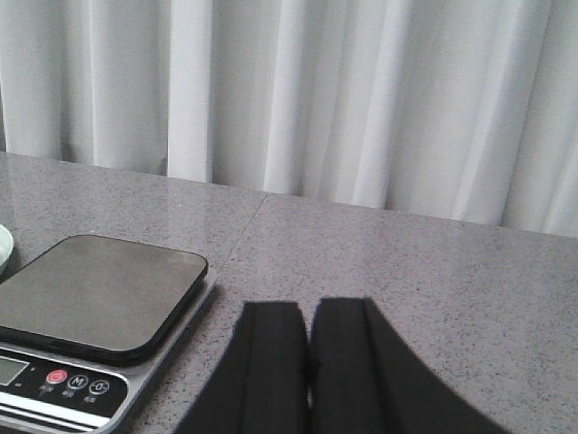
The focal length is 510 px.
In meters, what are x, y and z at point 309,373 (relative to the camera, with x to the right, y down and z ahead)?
(0.004, 0.027, 0.089)

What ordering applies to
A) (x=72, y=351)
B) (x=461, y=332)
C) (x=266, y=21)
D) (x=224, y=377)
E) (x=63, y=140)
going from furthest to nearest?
(x=63, y=140) > (x=266, y=21) > (x=461, y=332) > (x=72, y=351) > (x=224, y=377)

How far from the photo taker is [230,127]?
740 mm

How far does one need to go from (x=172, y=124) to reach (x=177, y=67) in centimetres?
8.3

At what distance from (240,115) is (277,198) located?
136 millimetres

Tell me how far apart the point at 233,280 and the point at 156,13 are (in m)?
0.422

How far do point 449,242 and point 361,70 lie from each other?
0.840 feet

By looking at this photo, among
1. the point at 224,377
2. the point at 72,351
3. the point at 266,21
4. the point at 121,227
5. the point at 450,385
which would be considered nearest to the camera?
the point at 224,377

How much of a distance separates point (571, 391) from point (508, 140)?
1.192ft

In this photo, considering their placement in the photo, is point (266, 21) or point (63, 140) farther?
point (63, 140)

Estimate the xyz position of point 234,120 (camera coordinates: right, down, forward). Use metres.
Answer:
(-0.080, -0.142, 0.738)

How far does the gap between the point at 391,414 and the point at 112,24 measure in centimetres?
72.3

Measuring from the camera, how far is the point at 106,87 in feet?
2.367

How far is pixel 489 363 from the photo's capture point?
16.62 inches

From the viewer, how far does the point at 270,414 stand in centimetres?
7.4

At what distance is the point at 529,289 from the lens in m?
0.544

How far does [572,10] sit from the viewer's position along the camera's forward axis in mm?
611

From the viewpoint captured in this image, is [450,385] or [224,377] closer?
[224,377]

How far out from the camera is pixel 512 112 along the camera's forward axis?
652 millimetres

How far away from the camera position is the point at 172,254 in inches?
18.14

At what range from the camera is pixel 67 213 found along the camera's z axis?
603 millimetres

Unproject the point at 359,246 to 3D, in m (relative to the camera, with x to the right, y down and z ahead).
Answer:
(0.083, 0.035, 0.597)

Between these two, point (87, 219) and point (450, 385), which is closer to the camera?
point (450, 385)
